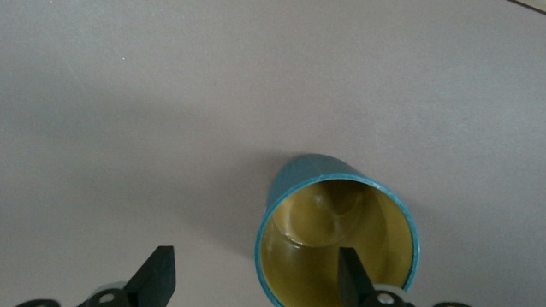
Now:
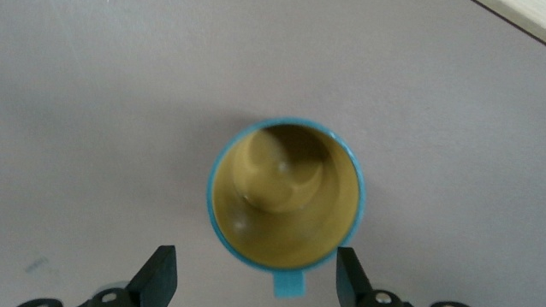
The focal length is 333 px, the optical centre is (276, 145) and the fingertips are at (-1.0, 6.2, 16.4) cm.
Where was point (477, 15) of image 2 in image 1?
[510, 12]
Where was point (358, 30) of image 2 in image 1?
[380, 48]
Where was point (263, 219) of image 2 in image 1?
[308, 256]
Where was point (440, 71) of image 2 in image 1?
[474, 77]
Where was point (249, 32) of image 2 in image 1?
[268, 68]
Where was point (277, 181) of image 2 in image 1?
[317, 215]
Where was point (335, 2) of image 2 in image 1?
[353, 23]
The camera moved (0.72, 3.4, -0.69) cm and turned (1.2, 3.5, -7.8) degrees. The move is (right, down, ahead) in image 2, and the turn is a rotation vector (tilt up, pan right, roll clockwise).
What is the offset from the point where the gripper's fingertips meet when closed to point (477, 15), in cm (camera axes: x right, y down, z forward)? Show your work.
Same point in image 1: (510, 12)
Lens distortion: small
Without the rotation = (510, 12) rotated by (-1.2, -3.5, 7.8) degrees = (494, 55)
Parallax in y = 55 - 15 = 40 px
Pixels from centre = 55 - 145 = -90 px
Depth = (focal length * move down - pixels from centre * move ahead) / parallax = (333 * 3.4 - (-90) * (-0.69)) / 40 = (1132.2 - 62.1) / 40 = 1070.1 / 40 = 26.8 cm
Right of the camera ≈ 16.4 cm
Down from the camera ≈ -10.6 cm
From the fingertips = (right, down, depth) - fingertips = (16.4, -10.6, 26.8) - (-1.0, 6.2, 16.4) = (17.4, -16.8, 10.4) cm
Is that point where the fingertips would close? no
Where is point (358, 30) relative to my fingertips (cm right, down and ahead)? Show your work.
Same point in image 1: (380, 48)
Lens distortion: small
Without the rotation = (380, 48) rotated by (-1.2, -3.5, 7.8) degrees = (369, 70)
Parallax in y = 70 - 30 = 40 px
Pixels from centre = 70 - 145 = -75 px
Depth = (focal length * move down - pixels from centre * move ahead) / parallax = (333 * 3.4 - (-75) * (-0.69)) / 40 = (1132.2 - 51.75) / 40 = 1080.45 / 40 = 27.0 cm
Right of the camera = (x - centre x) * depth / focal length = (358 - 276) * 27.0 / 333 = 6.6 cm
Down from the camera = (y - centre y) * depth / focal length = (30 - 145) * 27.0 / 333 = -9.3 cm
From the fingertips = (right, down, depth) - fingertips = (6.6, -9.3, 27.0) - (-1.0, 6.2, 16.4) = (7.6, -15.5, 10.6) cm
Is that point where the fingertips would close? no
